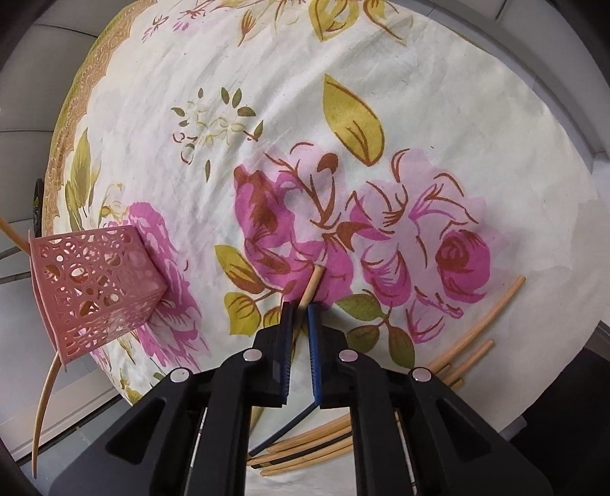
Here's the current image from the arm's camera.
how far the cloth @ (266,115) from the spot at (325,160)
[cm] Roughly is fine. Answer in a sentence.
The actual distance between the cloth @ (266,115) and the spot at (325,160) is close to 4 cm.
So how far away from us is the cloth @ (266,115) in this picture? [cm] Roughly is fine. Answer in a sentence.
The cloth @ (266,115) has a depth from the camera of 11 cm.
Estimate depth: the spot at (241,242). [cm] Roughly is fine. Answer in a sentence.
The spot at (241,242) appears at a camera distance of 13 cm.
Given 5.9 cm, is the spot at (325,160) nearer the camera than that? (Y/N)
N.
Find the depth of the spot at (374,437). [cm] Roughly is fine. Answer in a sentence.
The camera is separated from the spot at (374,437) by 4 cm.
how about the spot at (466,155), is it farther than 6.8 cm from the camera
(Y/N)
Y.
